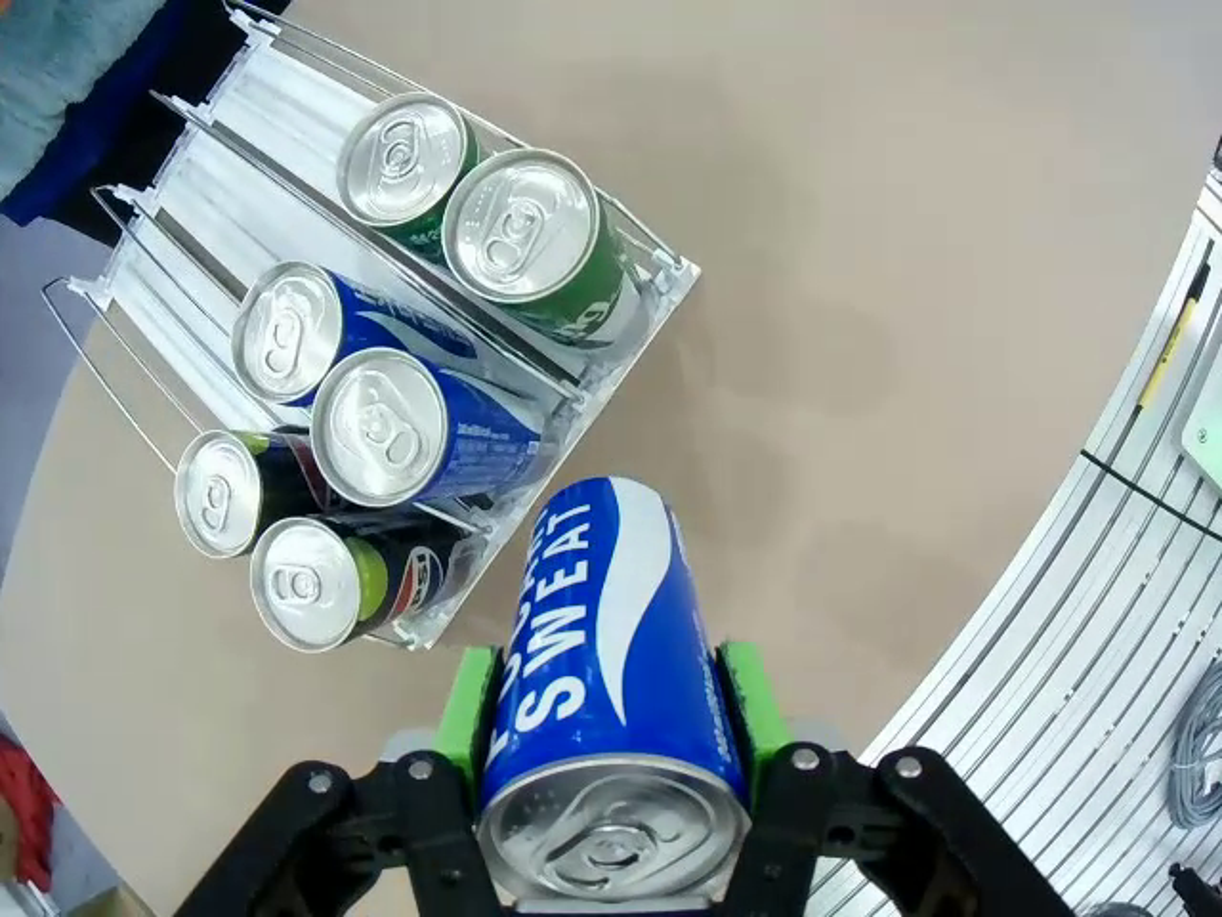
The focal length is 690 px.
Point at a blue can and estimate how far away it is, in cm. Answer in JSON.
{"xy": [613, 791], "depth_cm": 9.9}
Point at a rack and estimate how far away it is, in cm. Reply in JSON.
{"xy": [239, 201], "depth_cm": 38.4}
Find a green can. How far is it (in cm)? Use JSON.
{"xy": [409, 151], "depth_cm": 21.6}
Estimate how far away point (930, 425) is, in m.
0.320
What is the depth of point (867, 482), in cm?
32.6
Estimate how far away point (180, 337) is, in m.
0.393
